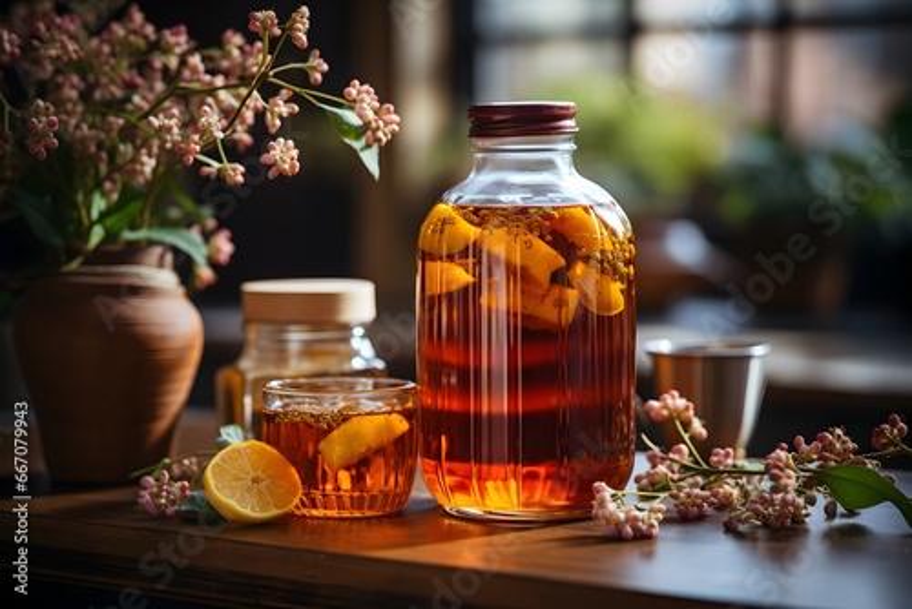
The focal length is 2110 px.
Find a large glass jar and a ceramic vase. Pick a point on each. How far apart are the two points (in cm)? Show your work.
Large glass jar: at (526, 325), depth: about 123.0 cm
Ceramic vase: at (108, 363), depth: about 136.0 cm
Offset across the image: about 26.6 cm
Depth offset = 136.0 - 123.0 = 13.0 cm
Distance = sqrt(offset across the image^2 + depth offset^2) = sqrt(26.6^2 + 13.0^2) = 29.6 cm
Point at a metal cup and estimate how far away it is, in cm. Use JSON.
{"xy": [715, 385], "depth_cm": 139.3}
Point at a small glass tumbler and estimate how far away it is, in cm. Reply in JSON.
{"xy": [345, 442], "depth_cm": 124.8}
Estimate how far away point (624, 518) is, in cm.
119.3
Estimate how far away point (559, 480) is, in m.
1.236
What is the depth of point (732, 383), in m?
1.395
